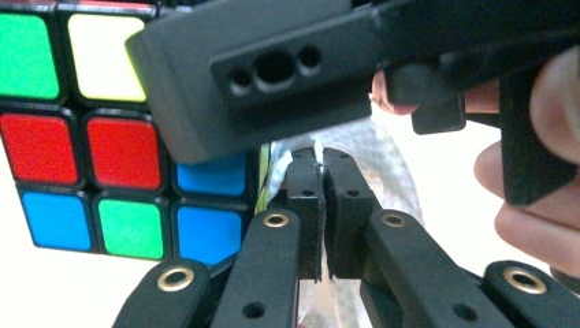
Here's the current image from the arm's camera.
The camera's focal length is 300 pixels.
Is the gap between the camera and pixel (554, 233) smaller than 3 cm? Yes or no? No.
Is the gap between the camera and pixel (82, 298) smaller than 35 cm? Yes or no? Yes.
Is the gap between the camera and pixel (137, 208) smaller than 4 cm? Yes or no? No.
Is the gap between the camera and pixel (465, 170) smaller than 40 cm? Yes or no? Yes.
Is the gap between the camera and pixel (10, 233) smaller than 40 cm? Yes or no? Yes.
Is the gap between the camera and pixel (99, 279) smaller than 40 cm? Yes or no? Yes.
